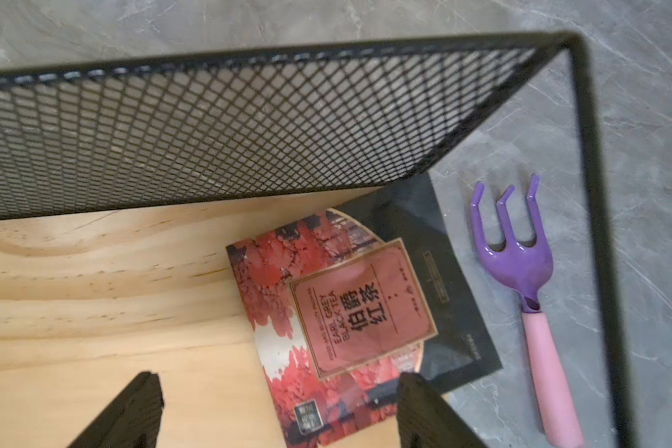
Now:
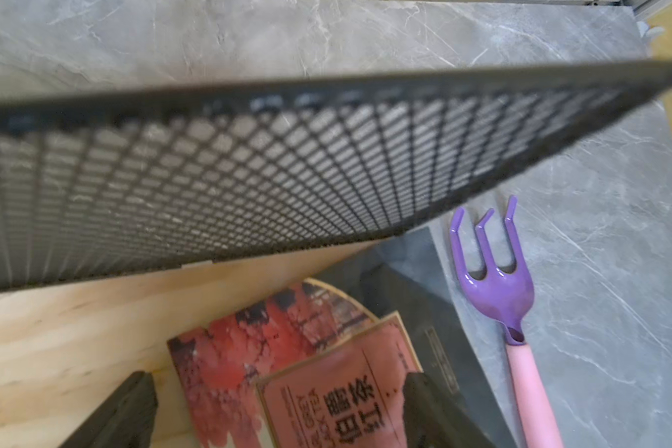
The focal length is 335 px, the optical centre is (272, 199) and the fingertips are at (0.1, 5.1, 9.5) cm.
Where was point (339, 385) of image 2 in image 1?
[352, 288]
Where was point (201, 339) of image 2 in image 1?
[250, 247]
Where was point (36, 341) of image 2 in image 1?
[135, 244]
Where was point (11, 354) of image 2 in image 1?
[119, 251]
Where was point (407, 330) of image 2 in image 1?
[408, 252]
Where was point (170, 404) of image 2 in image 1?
[227, 294]
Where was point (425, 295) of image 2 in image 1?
[425, 227]
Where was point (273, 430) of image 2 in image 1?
[301, 318]
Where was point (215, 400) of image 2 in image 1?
[259, 293]
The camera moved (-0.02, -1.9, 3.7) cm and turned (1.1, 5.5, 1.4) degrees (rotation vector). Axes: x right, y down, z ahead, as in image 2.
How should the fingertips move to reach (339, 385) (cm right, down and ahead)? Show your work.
Same point in image 1: (352, 288)
Lens distortion: small
Corrected for the turn = (352, 288) rotated by (-1.1, -5.5, -1.4) degrees = (321, 292)
Shift in y = 292 - 385 = -93 px
Pixels from centre = 292 - 199 = 93 px
Depth = (focal length × move down - pixels from centre × move ahead) / shift = (335 × (-1.9) - 93 × 3.7) / (-93) = (-636.5 - 344.1) / (-93) = -980.6 / (-93) = 10.5 cm
Right of the camera ≈ 2.1 cm
Down from the camera ≈ 5.4 cm
From the fingertips = (right, down, depth) - fingertips = (2.1, 5.4, 10.5) - (0.1, 5.1, 9.5) = (2.0, 0.3, 1.0) cm
Between the fingers? maybe
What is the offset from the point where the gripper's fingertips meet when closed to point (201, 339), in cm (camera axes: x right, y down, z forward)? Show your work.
Same point in image 1: (250, 247)
Lens distortion: small
Corrected for the turn = (250, 247) rotated by (-1.1, -5.5, -1.4) degrees = (219, 255)
Shift in y = 255 - 339 = -84 px
Pixels from centre = 255 - 199 = 56 px
Depth = (focal length × move down - pixels from centre × move ahead) / shift = (335 × (-1.9) - 56 × 3.7) / (-84) = (-636.5 - 207.2) / (-84) = -843.7 / (-84) = 10.0 cm
Right of the camera ≈ -2.1 cm
Down from the camera ≈ 3.9 cm
From the fingertips = (right, down, depth) - fingertips = (-2.1, 3.9, 10.0) - (0.1, 5.1, 9.5) = (-2.2, -1.2, 0.5) cm
Between the fingers? maybe
